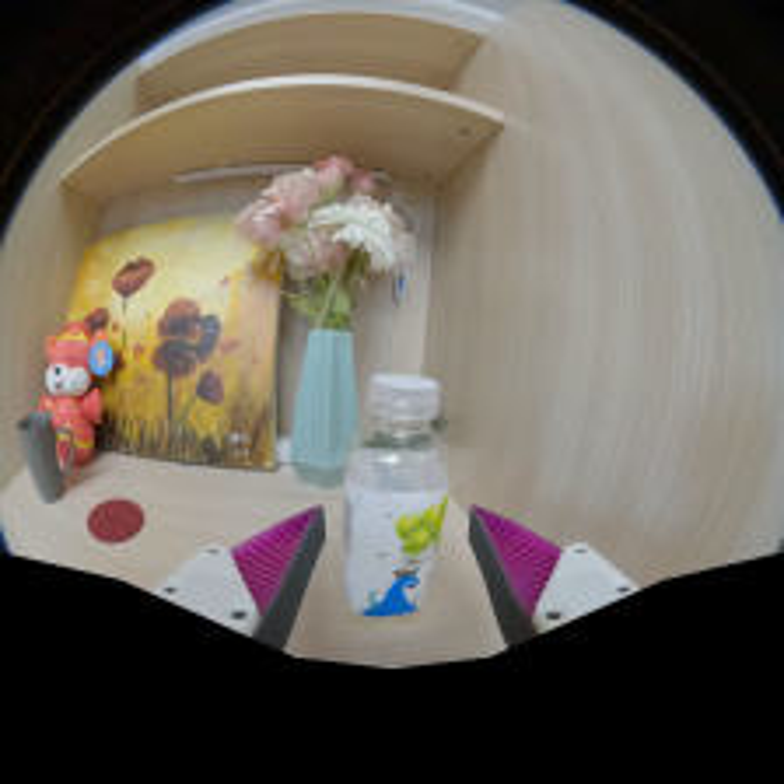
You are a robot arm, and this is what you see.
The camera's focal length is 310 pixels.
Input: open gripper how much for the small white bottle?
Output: 5.5 cm
